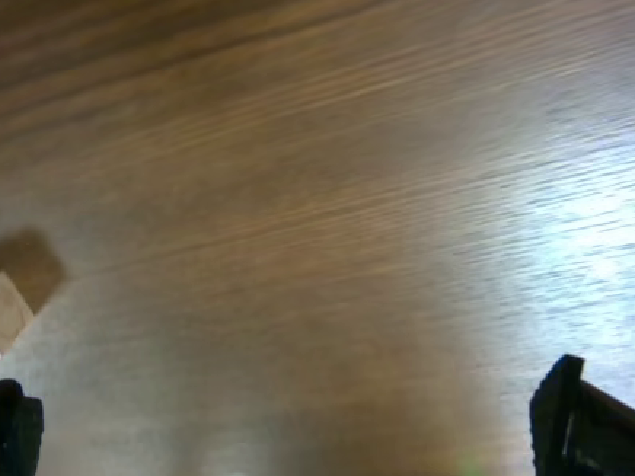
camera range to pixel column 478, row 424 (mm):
259
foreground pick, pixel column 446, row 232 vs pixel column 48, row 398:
pixel column 446, row 232
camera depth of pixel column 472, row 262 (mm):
212
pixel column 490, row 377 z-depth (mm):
243
